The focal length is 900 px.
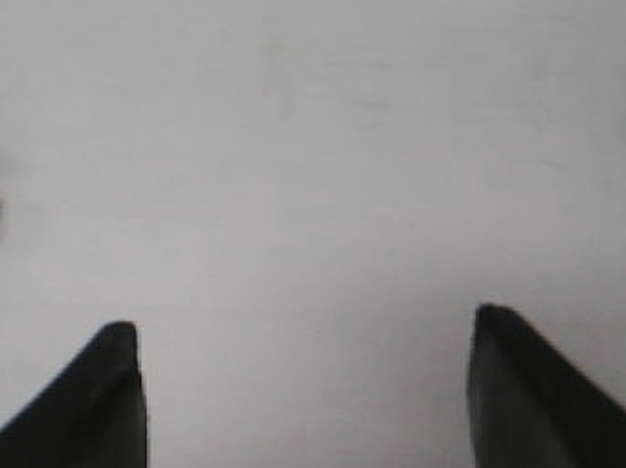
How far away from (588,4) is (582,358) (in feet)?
0.397

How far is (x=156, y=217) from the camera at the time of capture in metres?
0.308

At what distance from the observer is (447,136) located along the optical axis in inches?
12.18

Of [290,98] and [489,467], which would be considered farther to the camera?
[290,98]

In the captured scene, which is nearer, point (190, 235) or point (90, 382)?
point (90, 382)

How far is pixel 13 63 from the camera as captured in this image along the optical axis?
311 mm

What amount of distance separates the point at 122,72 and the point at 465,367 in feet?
0.504

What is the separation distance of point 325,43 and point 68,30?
9.1cm

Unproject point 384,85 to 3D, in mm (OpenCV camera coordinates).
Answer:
(25, -52, 310)

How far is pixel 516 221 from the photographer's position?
30.8cm

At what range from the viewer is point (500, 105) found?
1.017 ft

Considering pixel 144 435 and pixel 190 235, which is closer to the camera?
pixel 144 435

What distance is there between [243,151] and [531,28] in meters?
0.109

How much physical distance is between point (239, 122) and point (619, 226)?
13.3 centimetres

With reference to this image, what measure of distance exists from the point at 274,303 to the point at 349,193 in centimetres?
4.5

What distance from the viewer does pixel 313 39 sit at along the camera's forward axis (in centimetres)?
31.1

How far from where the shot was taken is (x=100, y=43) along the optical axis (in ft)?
1.021

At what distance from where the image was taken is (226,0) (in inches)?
12.29

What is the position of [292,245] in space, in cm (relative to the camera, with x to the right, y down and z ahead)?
(-0.7, 0.4, 30.7)

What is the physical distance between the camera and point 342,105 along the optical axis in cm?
31.0

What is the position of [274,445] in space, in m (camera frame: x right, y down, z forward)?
(-0.013, 0.068, 0.303)
